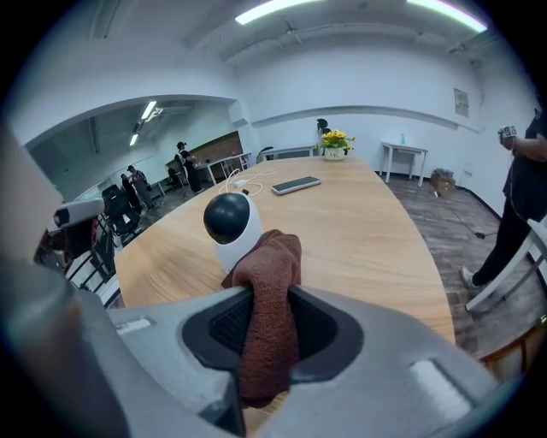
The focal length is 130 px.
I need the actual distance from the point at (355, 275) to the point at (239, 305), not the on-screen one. Approx. 143 mm.
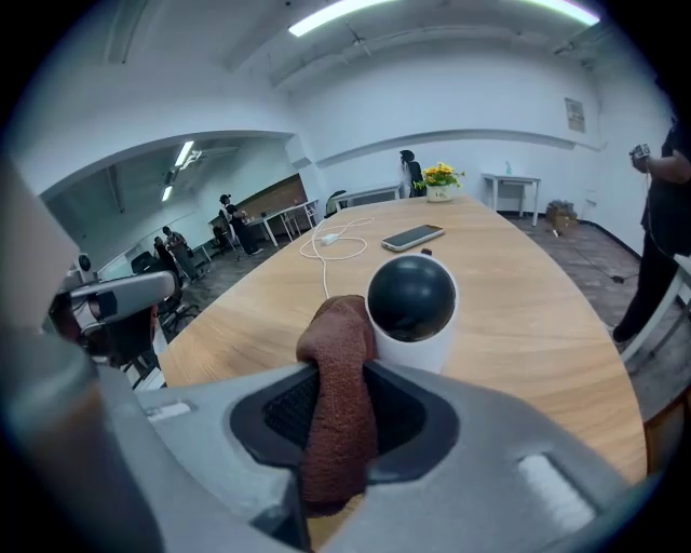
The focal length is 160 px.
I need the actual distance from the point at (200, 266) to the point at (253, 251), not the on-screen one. Approx. 3234 mm.
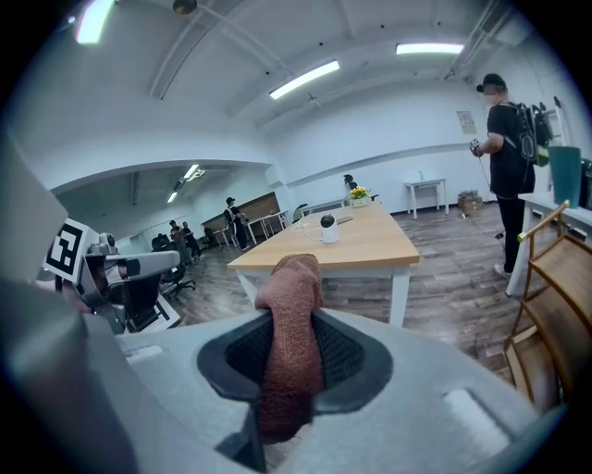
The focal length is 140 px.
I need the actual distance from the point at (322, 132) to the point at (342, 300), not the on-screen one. Approx. 3577 mm.
